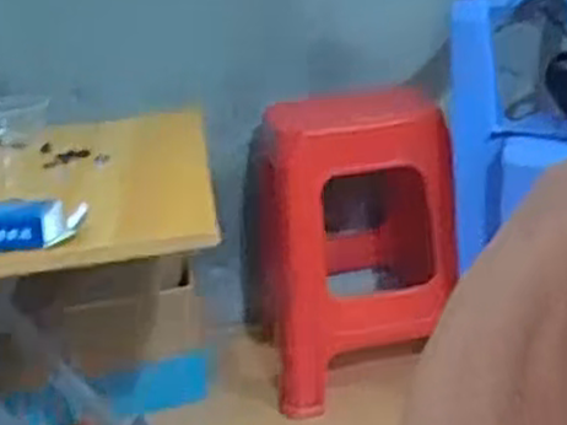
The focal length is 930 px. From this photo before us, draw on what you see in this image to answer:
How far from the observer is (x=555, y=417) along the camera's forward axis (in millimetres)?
259

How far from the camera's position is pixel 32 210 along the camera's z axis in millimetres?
890

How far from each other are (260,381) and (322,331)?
0.897 feet

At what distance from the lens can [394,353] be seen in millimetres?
1707

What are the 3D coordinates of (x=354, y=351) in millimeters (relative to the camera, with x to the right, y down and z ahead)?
(128, 248, 1683)

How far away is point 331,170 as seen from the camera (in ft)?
4.823

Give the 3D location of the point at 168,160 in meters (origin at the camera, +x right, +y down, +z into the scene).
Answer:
(-0.151, -0.070, 1.248)

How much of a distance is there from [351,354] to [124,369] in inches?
15.64

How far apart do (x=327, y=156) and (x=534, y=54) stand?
1.613 feet

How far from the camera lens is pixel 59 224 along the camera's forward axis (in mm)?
901

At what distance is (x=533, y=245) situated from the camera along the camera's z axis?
0.989 feet

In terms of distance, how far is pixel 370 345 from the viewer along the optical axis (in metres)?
1.625

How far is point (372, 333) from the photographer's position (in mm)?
1572

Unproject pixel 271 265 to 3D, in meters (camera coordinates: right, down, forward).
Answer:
(-0.021, 0.102, 1.825)

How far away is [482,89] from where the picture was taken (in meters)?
1.502

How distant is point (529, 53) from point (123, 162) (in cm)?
83.8

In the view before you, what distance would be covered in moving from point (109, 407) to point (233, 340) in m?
0.262

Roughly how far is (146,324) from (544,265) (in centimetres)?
138.5
